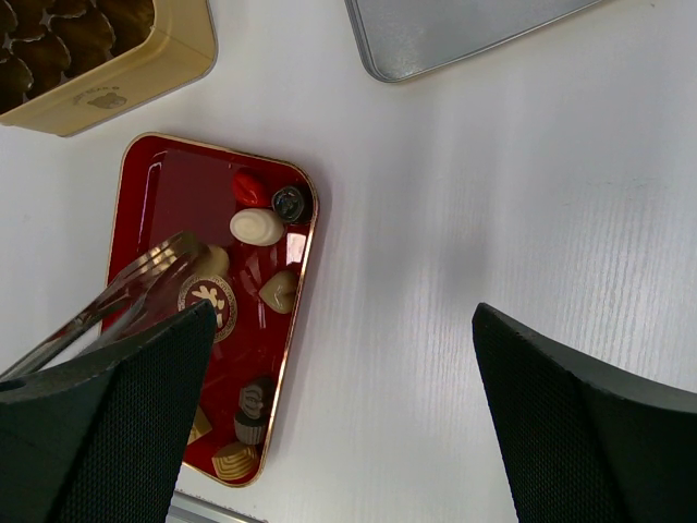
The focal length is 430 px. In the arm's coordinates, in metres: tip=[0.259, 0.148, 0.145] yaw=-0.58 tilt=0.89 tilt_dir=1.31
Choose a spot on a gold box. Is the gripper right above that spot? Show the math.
Gold box: at (175, 55)
Spot straight below the gripper: (420, 280)
Offset right in the image ≈ -0.152 m
Offset up in the image ≈ 0.145 m
Image right, in the arm's axes = (cos(yaw), sin(yaw)) = (cos(-0.58), sin(-0.58)) = (0.836, -0.548)
Image up, in the arm's axes = (-sin(yaw), cos(yaw)) = (0.548, 0.836)
Move = offset right × image right + offset up × image up = -0.152 × (0.836, -0.548) + 0.145 × (0.548, 0.836) = (-0.048, 0.205) m
New position = tip + move = (0.259, 0.148) + (-0.048, 0.205) = (0.211, 0.353) m
Distance to move = √((-0.048)² + 0.205²) = 0.211 m
Lined up (within 0.02 m)? 0.211 ≥ 0.02, so no
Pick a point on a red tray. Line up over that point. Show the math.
Red tray: at (175, 190)
Spot straight below the gripper: (420, 280)
Offset right in the image ≈ -0.188 m
Offset up in the image ≈ 0.063 m
Image right, in the arm's axes = (cos(yaw), sin(yaw)) = (cos(-0.58), sin(-0.58)) = (0.836, -0.548)
Image up, in the arm's axes = (-sin(yaw), cos(yaw)) = (0.548, 0.836)
Move = offset right × image right + offset up × image up = -0.188 × (0.836, -0.548) + 0.063 × (0.548, 0.836) = (-0.123, 0.156) m
New position = tip + move = (0.259, 0.148) + (-0.123, 0.156) = (0.136, 0.304) m
Distance to move = √((-0.123)² + 0.156²) = 0.199 m
Lined up before moving (within 0.02 m)? 0.199 ≥ 0.02, so no
